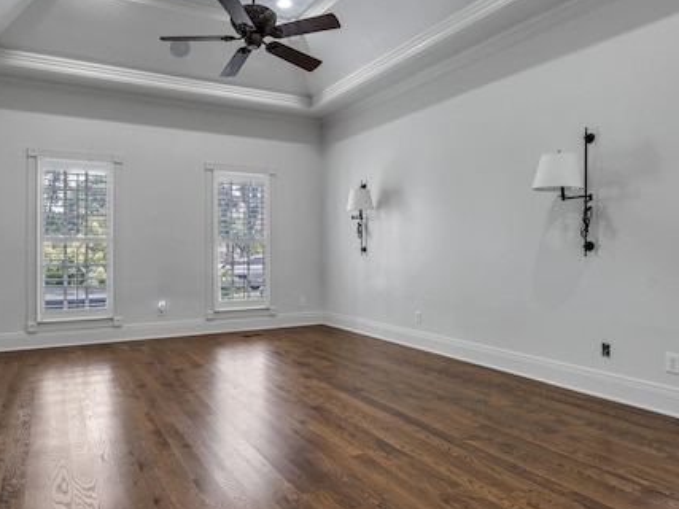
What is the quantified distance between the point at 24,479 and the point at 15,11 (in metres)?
4.40

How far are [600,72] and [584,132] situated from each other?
45 cm

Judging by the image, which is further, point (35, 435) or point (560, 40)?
point (560, 40)

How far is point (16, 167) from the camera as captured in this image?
4.98m

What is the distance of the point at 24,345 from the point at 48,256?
40.0 inches

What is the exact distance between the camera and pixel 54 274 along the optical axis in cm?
523

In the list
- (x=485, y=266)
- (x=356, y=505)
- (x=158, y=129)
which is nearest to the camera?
(x=356, y=505)

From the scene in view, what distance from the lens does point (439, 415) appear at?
3.40 meters

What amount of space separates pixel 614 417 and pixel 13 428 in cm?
385

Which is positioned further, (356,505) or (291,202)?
(291,202)

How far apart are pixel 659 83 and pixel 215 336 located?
16.1ft

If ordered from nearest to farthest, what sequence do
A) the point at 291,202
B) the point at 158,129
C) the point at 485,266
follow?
the point at 485,266, the point at 158,129, the point at 291,202

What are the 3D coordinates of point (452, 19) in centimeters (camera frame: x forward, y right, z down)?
(462, 100, -214)

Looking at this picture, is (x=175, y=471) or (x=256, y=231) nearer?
(x=175, y=471)

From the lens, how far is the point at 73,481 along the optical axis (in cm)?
221

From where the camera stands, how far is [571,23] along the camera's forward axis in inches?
164

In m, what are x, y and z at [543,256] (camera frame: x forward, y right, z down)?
(4.37, 1.66, 0.02)

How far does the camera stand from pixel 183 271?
6.03m

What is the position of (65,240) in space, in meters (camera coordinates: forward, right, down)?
(5.28, -3.16, -0.16)

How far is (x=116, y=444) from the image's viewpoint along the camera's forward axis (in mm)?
2650

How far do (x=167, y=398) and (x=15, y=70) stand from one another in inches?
155

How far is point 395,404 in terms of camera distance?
11.8 feet

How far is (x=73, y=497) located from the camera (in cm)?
207
